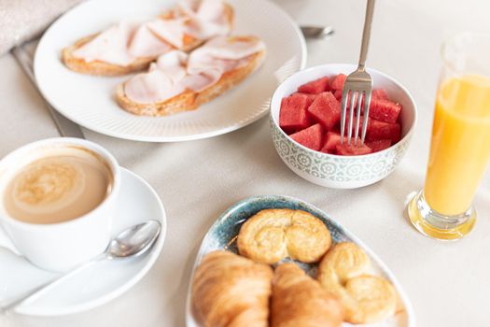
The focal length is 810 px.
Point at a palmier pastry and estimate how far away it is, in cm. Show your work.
Pixel: (284, 236)
Edge pixels: (238, 236), (330, 237)
Size in pixels = sqrt((330 - 238)^2 + (237 - 236)^2) = 92 px
True size ≈ 6.7 cm
Distance = focal length * true size / size in pixels = 810 * 6.7 / 92 = 59.0 cm
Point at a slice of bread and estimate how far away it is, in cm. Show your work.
Pixel: (131, 67)
Edge pixels: (69, 67), (230, 28)
Size in pixels = sqrt((230 - 69)^2 + (67 - 28)^2) = 166 px
True size ≈ 15.8 cm
Distance = focal length * true size / size in pixels = 810 * 15.8 / 166 = 77.1 cm
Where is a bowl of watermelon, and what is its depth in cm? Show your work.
Pixel: (321, 127)
Edge pixels: (271, 118), (411, 136)
Size in pixels = sqrt((411 - 271)^2 + (136 - 118)^2) = 141 px
True size ≈ 11.2 cm
Distance = focal length * true size / size in pixels = 810 * 11.2 / 141 = 64.3 cm
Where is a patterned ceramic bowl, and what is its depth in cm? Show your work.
Pixel: (336, 163)
Edge pixels: (273, 136), (411, 135)
Size in pixels = sqrt((411 - 273)^2 + (136 - 135)^2) = 138 px
True size ≈ 10.7 cm
Distance = focal length * true size / size in pixels = 810 * 10.7 / 138 = 62.8 cm
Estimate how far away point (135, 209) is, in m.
0.626
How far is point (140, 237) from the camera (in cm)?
60.2
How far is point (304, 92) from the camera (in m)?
0.680
